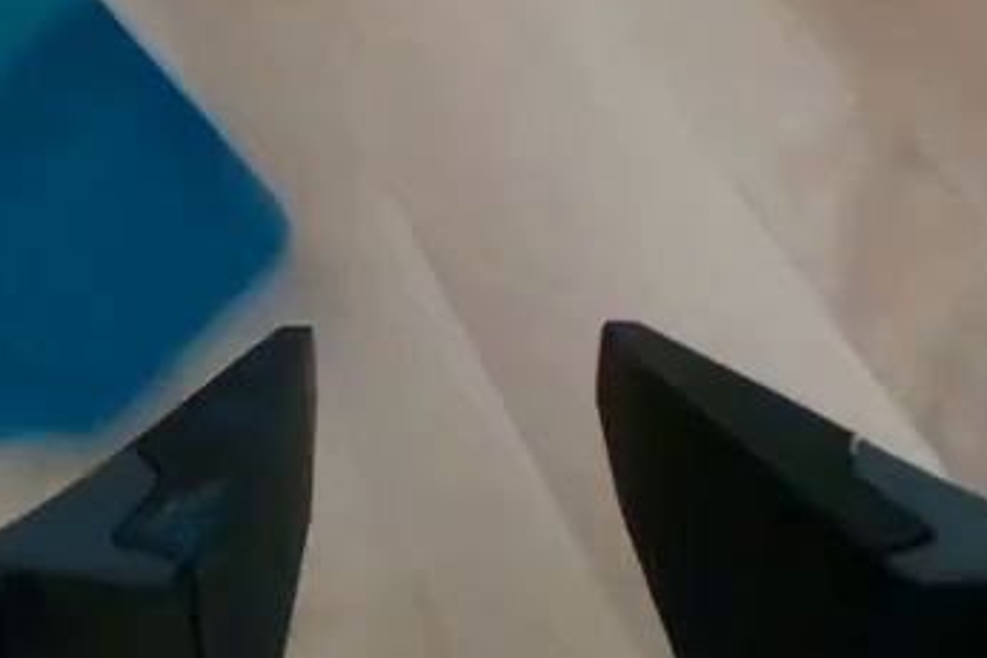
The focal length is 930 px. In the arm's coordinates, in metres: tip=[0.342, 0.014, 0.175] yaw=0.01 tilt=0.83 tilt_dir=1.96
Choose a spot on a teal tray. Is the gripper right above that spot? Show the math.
Teal tray: at (10, 155)
Going straight down, the gripper lands at: (630, 500)
Gap right in the picture: about -0.228 m
Gap up in the picture: about 0.138 m
Picture right, in the arm's axes = (cos(yaw), sin(yaw)) = (cos(0.01), sin(0.01)) = (1.000, 0.010)
Picture up, in the arm's axes = (-sin(yaw), cos(yaw)) = (-0.010, 1.000)
Move = gap right * picture right + gap up * picture up = -0.228 * (1.000, 0.010) + 0.138 * (-0.010, 1.000) = (-0.229, 0.136) m
New position = tip + move = (0.342, 0.014) + (-0.229, 0.136) = (0.113, 0.150) m
Length of the move = sqrt((-0.229)^2 + 0.136^2) = 0.266 m
Lined up (within 0.02 m)? 0.266 >= 0.02, so no
